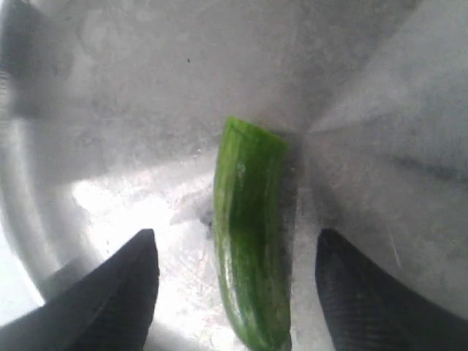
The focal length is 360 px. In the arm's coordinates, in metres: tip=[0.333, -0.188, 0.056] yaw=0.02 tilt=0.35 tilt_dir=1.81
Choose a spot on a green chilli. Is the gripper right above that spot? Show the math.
Green chilli: pixel (251, 234)
Going straight down, the gripper lands at: (238, 252)
Gap right in the picture: about 0.004 m
Gap up in the picture: about 0.006 m
Picture right, in the arm's axes = (cos(yaw), sin(yaw)) = (cos(0.02), sin(0.02)) = (1.000, 0.020)
Picture up, in the arm's axes = (-sin(yaw), cos(yaw)) = (-0.020, 1.000)
Move = gap right * picture right + gap up * picture up = 0.004 * (1.000, 0.020) + 0.006 * (-0.020, 1.000) = (0.004, 0.006) m
Goal = tip + move = (0.333, -0.188) + (0.004, 0.006) = (0.337, -0.182) m
Distance to move = sqrt(0.004^2 + 0.006^2) = 0.007 m
Lined up (within 0.02 m)? 0.007 < 0.02, so yes
